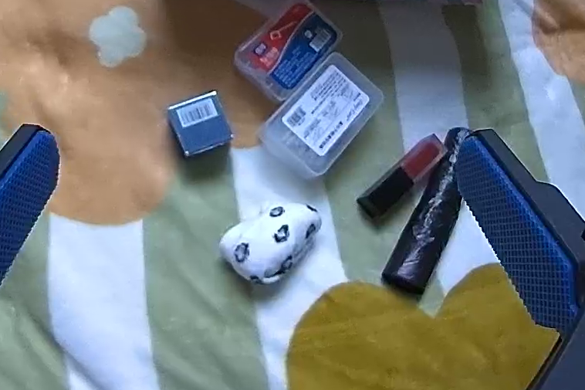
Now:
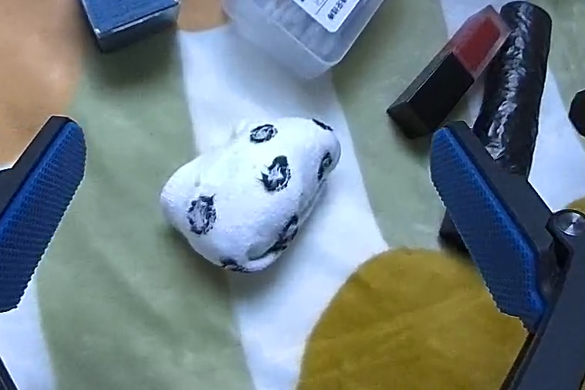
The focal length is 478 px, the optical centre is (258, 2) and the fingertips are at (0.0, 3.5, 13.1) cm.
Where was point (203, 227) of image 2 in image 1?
[242, 258]
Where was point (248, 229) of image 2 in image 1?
[266, 261]
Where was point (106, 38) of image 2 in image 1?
[191, 156]
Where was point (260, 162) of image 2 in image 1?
[274, 227]
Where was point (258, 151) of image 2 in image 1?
[273, 221]
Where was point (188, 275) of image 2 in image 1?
[231, 286]
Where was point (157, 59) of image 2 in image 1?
[218, 165]
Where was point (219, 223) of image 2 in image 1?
[251, 257]
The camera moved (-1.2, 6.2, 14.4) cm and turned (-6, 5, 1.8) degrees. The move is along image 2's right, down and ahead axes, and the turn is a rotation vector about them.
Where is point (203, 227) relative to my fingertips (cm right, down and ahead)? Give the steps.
Match in image 1: (242, 258)
Lens distortion: too large to triangulate
Depth by eye ≈ 15.5 cm
Right of the camera ≈ -2.0 cm
Down from the camera ≈ 7.9 cm
Offset = (right, down, depth) - fingertips = (-2.0, 7.9, 15.5) - (0.0, 3.5, 13.1) = (-2.0, 4.4, 2.4) cm
If I closed now, would that point be between the fingertips? no
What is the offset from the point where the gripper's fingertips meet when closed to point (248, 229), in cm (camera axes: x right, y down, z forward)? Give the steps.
Match in image 1: (266, 261)
Lens distortion: too large to triangulate
Depth by eye ≈ 15.5 cm
Right of the camera ≈ -0.3 cm
Down from the camera ≈ 8.0 cm
Offset = (right, down, depth) - fingertips = (-0.3, 8.0, 15.5) - (0.0, 3.5, 13.1) = (-0.3, 4.5, 2.4) cm
If I closed now, would that point be between the fingertips? no
